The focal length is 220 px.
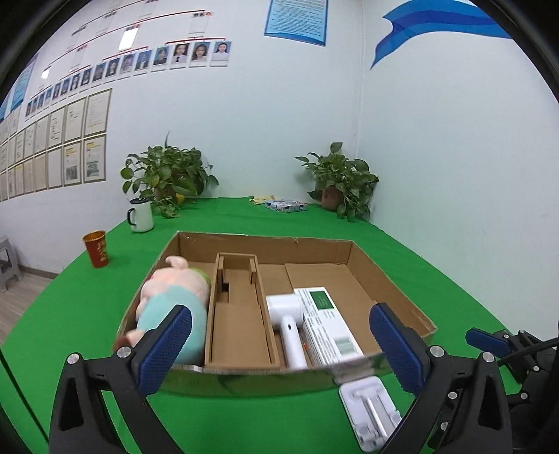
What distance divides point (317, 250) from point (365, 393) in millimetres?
415

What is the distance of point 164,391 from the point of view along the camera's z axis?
8.31 inches

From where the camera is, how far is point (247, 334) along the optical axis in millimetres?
308

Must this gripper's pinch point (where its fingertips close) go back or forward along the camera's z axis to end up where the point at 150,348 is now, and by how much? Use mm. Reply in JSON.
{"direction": "back", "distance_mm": 65}

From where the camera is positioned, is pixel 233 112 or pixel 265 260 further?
pixel 233 112

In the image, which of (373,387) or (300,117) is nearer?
(373,387)

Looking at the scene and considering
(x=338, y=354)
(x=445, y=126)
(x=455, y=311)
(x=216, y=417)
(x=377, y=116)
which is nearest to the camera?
(x=216, y=417)

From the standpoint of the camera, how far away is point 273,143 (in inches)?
50.54

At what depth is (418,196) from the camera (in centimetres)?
83.4

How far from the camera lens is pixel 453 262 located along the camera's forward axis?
629mm

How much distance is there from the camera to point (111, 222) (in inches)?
50.98

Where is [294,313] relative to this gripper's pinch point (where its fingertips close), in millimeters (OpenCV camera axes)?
(26, 86, 213)

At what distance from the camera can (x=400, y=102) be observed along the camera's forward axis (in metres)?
0.87

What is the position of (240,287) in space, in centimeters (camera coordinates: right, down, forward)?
(-7.7, 9.5, 42.3)

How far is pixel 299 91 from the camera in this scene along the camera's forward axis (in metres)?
1.16

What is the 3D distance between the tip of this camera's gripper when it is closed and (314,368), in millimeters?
158

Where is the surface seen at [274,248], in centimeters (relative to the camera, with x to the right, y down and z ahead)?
(-1.0, 2.0, 57.5)

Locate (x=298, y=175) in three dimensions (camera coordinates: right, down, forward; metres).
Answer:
(0.135, -0.433, 1.392)

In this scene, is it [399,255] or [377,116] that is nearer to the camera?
[399,255]

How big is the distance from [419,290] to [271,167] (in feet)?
3.69

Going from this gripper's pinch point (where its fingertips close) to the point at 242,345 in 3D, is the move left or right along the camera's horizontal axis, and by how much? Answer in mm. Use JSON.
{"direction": "left", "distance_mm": 51}

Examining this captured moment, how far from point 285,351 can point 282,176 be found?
1.23 m

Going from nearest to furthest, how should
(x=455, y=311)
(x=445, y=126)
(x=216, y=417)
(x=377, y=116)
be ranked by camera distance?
(x=216, y=417), (x=455, y=311), (x=445, y=126), (x=377, y=116)

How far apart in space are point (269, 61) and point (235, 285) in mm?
1418

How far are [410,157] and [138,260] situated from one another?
121.5cm

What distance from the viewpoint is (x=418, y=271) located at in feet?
2.19

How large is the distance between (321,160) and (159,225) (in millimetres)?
1019
